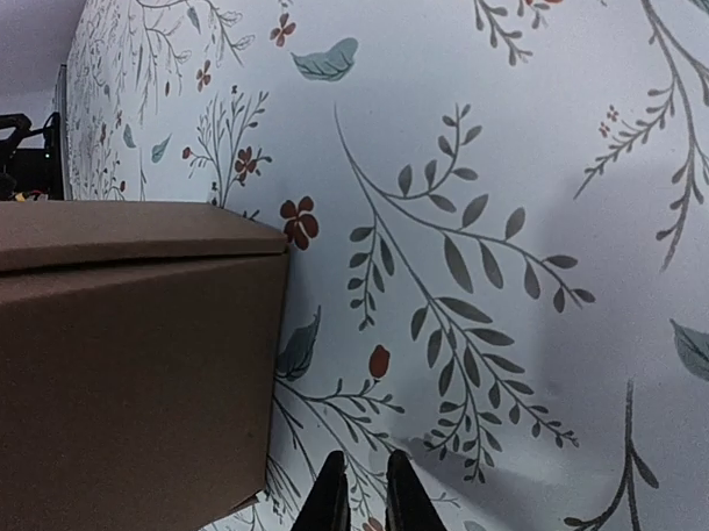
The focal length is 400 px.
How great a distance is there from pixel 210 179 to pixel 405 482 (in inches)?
5.15

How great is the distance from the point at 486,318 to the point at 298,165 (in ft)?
0.234

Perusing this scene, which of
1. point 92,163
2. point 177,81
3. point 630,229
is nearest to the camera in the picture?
point 630,229

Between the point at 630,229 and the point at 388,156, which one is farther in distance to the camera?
the point at 388,156

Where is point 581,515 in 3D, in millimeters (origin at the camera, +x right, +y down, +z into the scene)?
(52, 58, 69)

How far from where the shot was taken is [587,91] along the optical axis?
6.4 cm

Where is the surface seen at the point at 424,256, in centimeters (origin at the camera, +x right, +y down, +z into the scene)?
(1.7, -0.2, 9.2)

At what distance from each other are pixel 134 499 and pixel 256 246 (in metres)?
0.084

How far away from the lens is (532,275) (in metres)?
0.076

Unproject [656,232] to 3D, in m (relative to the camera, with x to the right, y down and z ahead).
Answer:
(0.056, -0.006, 0.059)

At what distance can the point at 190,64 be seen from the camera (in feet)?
0.533

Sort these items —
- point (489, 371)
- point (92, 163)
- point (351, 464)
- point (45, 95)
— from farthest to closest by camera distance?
point (45, 95)
point (92, 163)
point (351, 464)
point (489, 371)

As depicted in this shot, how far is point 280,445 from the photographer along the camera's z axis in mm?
136

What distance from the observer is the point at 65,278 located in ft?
0.224

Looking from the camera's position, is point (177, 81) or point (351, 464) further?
point (177, 81)

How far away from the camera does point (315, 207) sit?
114 millimetres

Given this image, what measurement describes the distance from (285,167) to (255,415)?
0.084m

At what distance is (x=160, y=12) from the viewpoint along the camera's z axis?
192 millimetres

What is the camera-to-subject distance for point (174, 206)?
130mm

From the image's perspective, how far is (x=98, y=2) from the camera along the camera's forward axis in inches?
12.96

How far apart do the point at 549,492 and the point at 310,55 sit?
0.137 m

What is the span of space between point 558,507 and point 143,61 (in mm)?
294

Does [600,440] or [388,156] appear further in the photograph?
[388,156]
